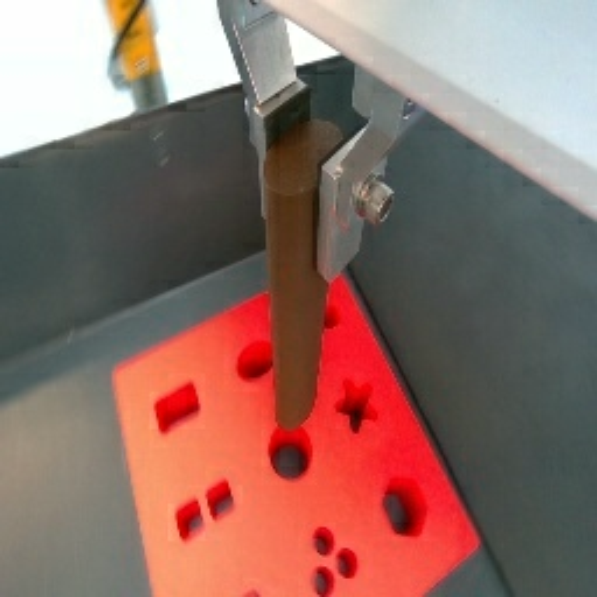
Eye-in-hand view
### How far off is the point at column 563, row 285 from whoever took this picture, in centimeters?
The camera is 29.5 cm from the point at column 563, row 285.

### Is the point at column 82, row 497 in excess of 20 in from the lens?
Nope.

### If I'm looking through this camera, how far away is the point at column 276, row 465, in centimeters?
Somewhere near 32.9 cm.

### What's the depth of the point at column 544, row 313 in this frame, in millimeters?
I'd say 302 mm.

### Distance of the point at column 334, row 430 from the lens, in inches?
Around 12.1 in.

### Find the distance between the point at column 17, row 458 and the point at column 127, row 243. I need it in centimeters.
Roughly 18.0 cm.

